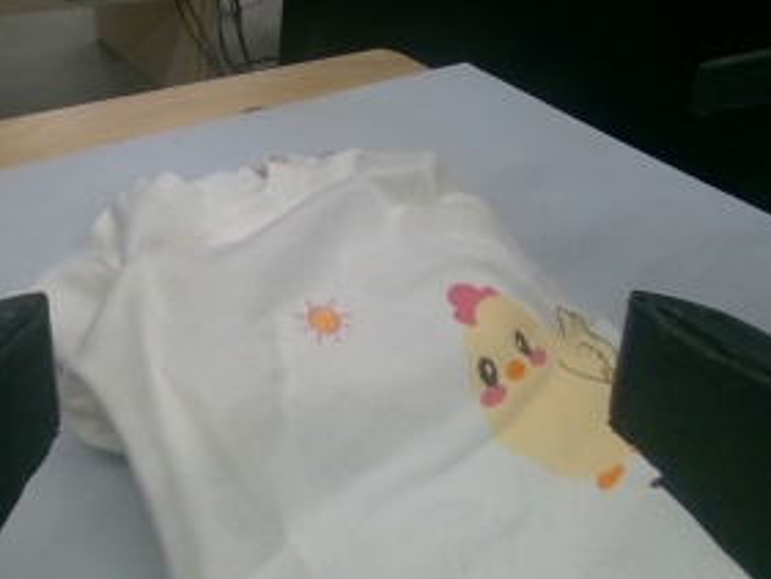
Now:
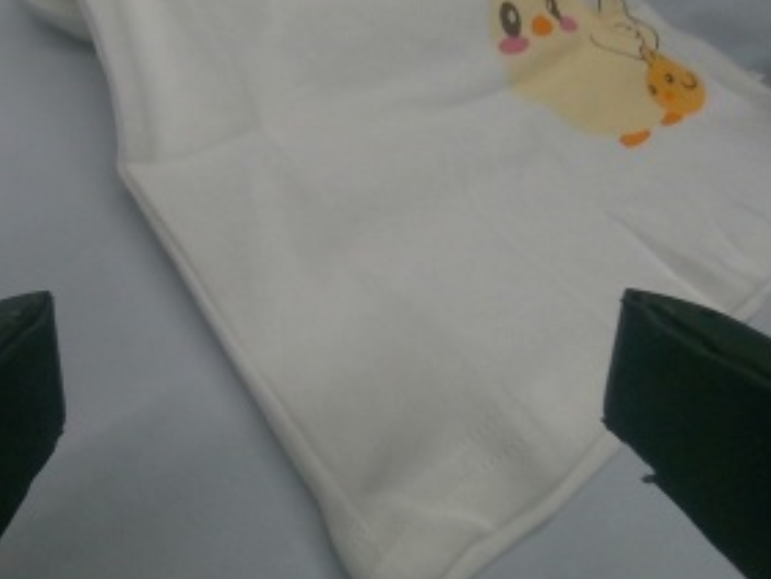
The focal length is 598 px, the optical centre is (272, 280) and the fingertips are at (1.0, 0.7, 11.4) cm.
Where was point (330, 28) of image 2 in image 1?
[336, 416]
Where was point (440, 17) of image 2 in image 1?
[427, 381]
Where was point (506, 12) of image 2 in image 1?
[483, 366]
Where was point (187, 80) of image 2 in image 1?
[223, 513]
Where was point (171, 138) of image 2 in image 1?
out of view
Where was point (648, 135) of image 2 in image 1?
[621, 471]
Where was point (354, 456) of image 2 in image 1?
out of view
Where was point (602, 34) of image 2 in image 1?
[568, 356]
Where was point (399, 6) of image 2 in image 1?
[391, 379]
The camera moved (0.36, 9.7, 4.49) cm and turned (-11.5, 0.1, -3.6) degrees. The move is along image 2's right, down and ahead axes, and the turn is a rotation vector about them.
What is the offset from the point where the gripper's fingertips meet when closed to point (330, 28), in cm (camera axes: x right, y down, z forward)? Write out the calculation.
Match in image 1: (336, 416)
Lens distortion: small
With the camera's turn undone = (336, 416) rotated by (11.5, -0.1, 3.6) degrees = (329, 297)
Shift in y = 297 − 28 = 269 px
Pixels from centre = 297 − 280 = 17 px
Depth = (focal length × move down − pixels from centre × move ahead) / shift = (598 × 9.7 − 17 × 4.49) / 269 = (5800.6 − 76.33) / 269 = 5724.27 / 269 = 21.3 cm
Right of the camera = (x − centre x) × depth / focal length = (330 − 272) × 21.3 / 598 = 2.1 cm
Down from the camera = (y − centre y) × depth / focal length = (28 − 280) × 21.3 / 598 = -9.0 cm
From the fingertips = (right, down, depth) − fingertips = (2.1, -9.0, 21.3) − (1.0, 0.7, 11.4) = (1.1, -9.7, 9.9) cm
Would the fingertips close on that exact spot? no
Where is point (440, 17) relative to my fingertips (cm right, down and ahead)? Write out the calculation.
Match in image 1: (427, 381)
Lens distortion: small
With the camera's turn undone = (427, 381) rotated by (11.5, -0.1, 3.6) degrees = (421, 269)
Shift in y = 269 − 17 = 252 px
Pixels from centre = 269 − 280 = -11 px
Depth = (focal length × move down − pixels from centre × move ahead) / shift = (598 × 9.7 − (-11) × 4.49) / 252 = (5800.6 − (-49.39)) / 252 = 5849.99 / 252 = 23.2 cm
Right of the camera = (x − centre x) × depth / focal length = (440 − 272) × 23.2 / 598 = 6.5 cm
Down from the camera = (y − centre y) × depth / focal length = (17 − 280) × 23.2 / 598 = -10.2 cm
From the fingertips = (right, down, depth) − fingertips = (6.5, -10.2, 23.2) − (1.0, 0.7, 11.4) = (5.5, -10.9, 11.8) cm
Would the fingertips close on that exact spot? no
